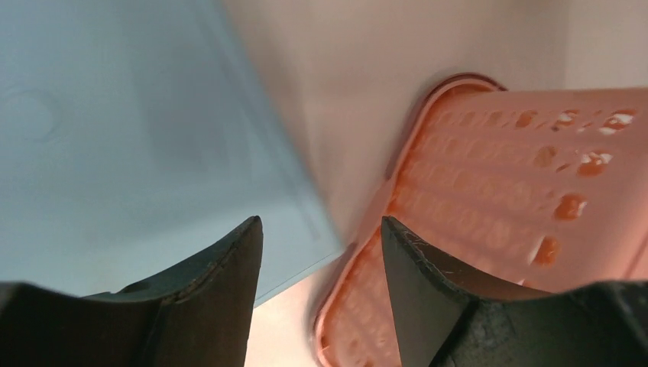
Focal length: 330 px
**Question:** Which is nearer to us in this shot, the pink basket @ (x=520, y=168) or the point at (x=422, y=71)?
**Answer:** the pink basket @ (x=520, y=168)

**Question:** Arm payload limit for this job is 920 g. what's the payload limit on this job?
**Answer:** The payload limit is 920 g.

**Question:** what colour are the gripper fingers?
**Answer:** Black

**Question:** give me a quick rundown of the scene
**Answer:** A black two-finger gripper is open over a light surface. An orange-pink plastic basket with holes in its side is on the right, and a flat pale blue-grey panel is on the left. The picture is a bit blurry.

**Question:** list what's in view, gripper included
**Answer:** Orange-pink plastic basket, pale blue-grey flat panel, light surface, black gripper fingers

**Question:** The spot @ (x=115, y=115) from the pink basket @ (x=520, y=168), distance? Round it. Say it as you would aloud.
**Answer:** twenty-five centimetres

**Question:** I need the actual distance from the point at (x=457, y=50) to the point at (x=481, y=160), not the on-screen one. Round it. Say it as you would aloud.
**Answer:** thirteen centimetres

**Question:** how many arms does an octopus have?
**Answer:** Eight

